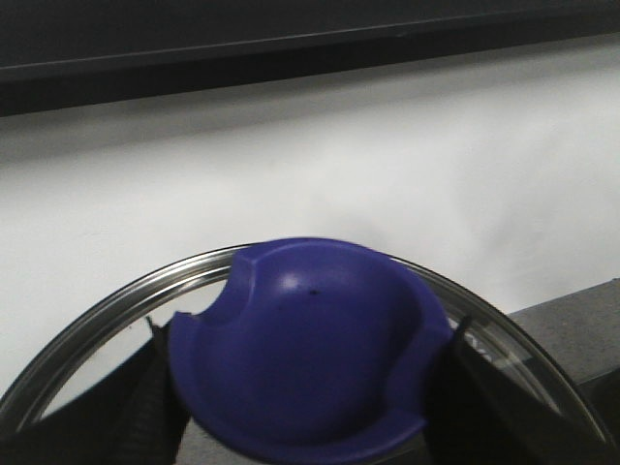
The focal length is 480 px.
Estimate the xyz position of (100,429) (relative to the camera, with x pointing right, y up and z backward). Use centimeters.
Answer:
(-2.9, -2.9, -6.6)

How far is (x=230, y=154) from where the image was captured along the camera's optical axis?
1.100ft

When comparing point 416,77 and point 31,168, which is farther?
point 416,77

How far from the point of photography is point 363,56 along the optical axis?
0.871 feet

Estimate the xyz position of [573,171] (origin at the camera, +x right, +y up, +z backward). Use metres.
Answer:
(0.253, 0.040, -0.463)

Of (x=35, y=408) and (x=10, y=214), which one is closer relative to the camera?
(x=35, y=408)

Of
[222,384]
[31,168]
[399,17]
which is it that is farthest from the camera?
[31,168]

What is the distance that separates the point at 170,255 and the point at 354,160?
0.514 feet

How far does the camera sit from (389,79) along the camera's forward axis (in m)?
0.353

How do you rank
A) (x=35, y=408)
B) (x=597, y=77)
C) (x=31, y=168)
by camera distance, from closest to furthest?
(x=35, y=408) → (x=31, y=168) → (x=597, y=77)

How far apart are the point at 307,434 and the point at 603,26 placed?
0.344 metres

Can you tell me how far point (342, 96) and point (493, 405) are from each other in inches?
11.59

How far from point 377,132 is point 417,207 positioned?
0.086m

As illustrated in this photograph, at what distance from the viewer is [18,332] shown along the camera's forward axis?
1.117ft

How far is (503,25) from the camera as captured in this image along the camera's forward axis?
0.291 m

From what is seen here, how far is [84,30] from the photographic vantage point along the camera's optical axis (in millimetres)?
217

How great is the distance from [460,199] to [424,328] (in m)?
0.352

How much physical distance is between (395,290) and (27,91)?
19.5cm

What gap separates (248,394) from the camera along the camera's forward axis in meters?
0.096

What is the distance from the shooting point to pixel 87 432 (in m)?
0.065

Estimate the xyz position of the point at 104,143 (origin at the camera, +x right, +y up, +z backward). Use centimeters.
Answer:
(-13.0, 4.4, -30.3)

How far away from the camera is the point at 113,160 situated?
0.309 meters

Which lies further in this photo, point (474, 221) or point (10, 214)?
point (474, 221)
